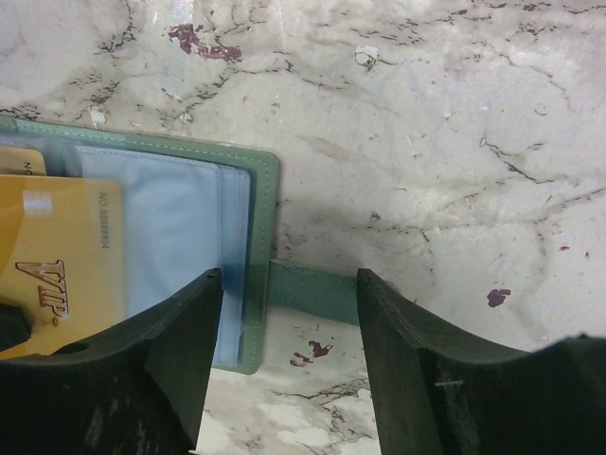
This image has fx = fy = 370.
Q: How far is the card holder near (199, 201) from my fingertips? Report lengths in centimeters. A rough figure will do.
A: roughly 5 centimeters
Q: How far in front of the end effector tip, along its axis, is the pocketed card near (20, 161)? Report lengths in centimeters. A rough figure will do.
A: 3 centimeters more.
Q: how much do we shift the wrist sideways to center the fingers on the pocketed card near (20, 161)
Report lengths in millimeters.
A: 100 millimeters to the left, more or less.
